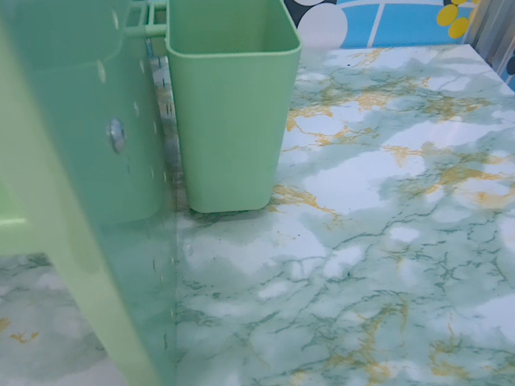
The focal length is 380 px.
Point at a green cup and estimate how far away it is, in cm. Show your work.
Location: (229, 90)
Opposite edges: (173, 97), (292, 93)
Size in pixels = sqrt((292 - 173)**2 + (97 - 93)**2) = 119 px
True size ~ 5.6 cm
Distance = focal length * true size / size in pixels = 380 * 5.6 / 119 = 17.9 cm
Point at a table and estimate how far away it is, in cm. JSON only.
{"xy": [413, 295], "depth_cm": 20.5}
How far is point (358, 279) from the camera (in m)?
0.213
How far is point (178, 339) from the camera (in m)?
0.192
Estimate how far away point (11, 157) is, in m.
0.064
